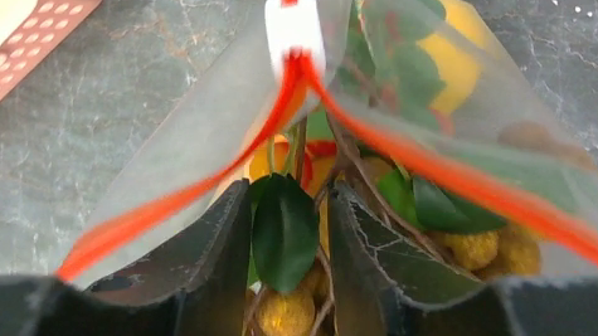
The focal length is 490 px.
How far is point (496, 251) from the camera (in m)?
0.17
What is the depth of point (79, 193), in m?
0.36
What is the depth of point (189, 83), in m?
0.34
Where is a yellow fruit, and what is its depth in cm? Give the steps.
Pixel: (285, 317)
Opposite edges: (257, 320), (313, 312)
Apparent size = √((313 - 257)² + (320 - 312)²) = 57 px
Physical size ≈ 1.9 cm
Depth = focal length · physical size / apparent size = 490 · 1.9 / 57 = 16.3 cm
